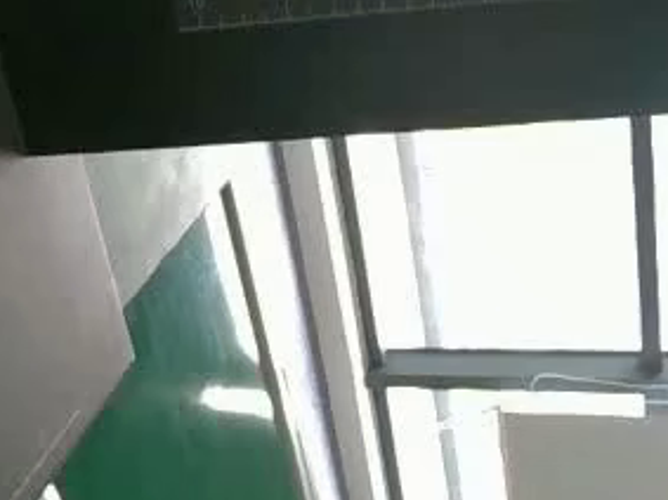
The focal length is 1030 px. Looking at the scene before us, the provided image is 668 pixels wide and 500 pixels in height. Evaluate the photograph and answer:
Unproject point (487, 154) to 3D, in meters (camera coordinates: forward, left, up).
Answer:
(2.188, -0.317, 0.204)

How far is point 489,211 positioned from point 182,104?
6.057ft

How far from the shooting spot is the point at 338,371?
86.59 inches

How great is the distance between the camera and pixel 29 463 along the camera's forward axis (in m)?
0.48

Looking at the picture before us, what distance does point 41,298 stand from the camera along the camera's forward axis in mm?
490

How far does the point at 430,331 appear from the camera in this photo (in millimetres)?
2421

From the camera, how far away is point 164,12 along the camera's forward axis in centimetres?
43.0

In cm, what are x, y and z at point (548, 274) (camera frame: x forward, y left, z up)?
(229.7, -46.0, -5.0)

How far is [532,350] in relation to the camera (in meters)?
2.38

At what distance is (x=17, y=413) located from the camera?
46.8cm

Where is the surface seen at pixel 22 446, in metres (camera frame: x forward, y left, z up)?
(0.471, 0.145, -0.091)

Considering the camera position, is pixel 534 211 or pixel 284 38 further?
pixel 534 211

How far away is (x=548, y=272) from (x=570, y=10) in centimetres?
194.0

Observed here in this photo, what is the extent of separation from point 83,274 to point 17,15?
0.481 feet

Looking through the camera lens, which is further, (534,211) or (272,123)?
(534,211)

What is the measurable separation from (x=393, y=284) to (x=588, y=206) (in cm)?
46.8

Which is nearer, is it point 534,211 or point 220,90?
point 220,90

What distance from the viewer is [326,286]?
212.6 centimetres

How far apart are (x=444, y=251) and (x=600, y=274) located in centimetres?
33.2

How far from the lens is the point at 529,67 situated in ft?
1.34

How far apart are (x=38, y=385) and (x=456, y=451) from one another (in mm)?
2068
